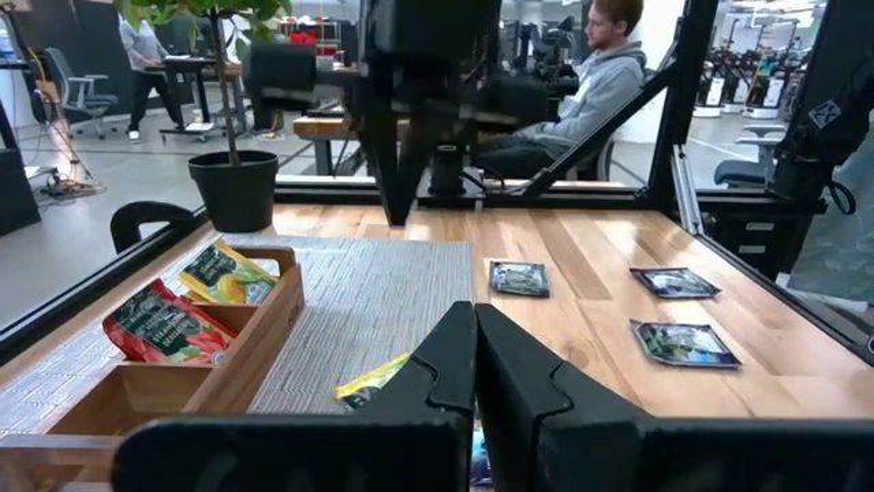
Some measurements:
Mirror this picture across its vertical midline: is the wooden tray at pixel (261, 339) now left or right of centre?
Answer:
right
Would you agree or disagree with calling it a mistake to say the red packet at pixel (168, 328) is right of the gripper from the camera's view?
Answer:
agree
